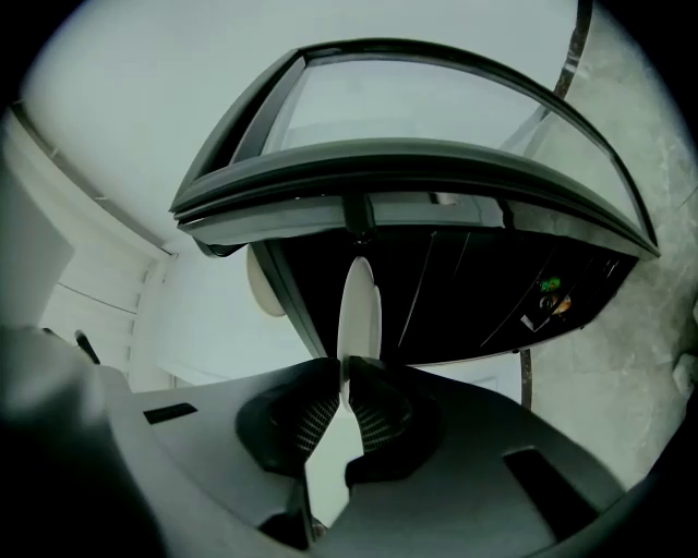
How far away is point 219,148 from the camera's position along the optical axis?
0.235ft

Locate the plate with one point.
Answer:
(359, 308)

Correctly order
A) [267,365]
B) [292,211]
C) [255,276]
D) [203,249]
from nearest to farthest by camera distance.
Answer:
1. [292,211]
2. [203,249]
3. [255,276]
4. [267,365]

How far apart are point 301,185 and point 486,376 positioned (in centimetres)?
106.1

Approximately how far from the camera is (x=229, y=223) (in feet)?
0.253

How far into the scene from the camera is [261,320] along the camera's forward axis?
84.4cm

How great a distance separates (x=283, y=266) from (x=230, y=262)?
114.1 cm

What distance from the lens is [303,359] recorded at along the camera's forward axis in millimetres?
752

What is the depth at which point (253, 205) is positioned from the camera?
6.5 cm

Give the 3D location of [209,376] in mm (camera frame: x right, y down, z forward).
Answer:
(-863, 627, 756)

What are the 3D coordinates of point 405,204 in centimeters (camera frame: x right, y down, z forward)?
(2.6, -3.3, 6.9)

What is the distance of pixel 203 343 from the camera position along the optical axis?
836mm

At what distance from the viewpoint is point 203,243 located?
9.4cm

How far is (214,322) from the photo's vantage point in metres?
0.879

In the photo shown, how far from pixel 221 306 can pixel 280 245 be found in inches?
43.02

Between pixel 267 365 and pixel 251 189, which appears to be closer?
pixel 251 189

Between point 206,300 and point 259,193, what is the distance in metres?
1.314

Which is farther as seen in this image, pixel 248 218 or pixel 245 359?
pixel 245 359
